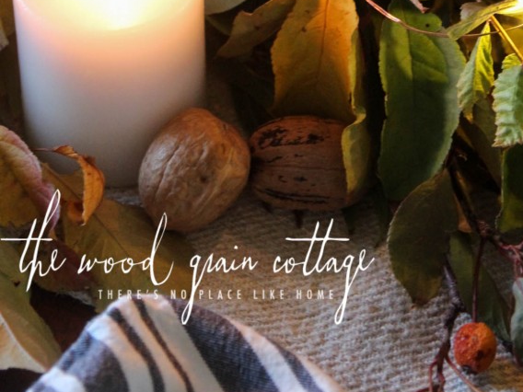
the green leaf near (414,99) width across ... 1.0 inches
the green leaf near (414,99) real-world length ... 2.6 inches
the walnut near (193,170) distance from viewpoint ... 26.1 inches
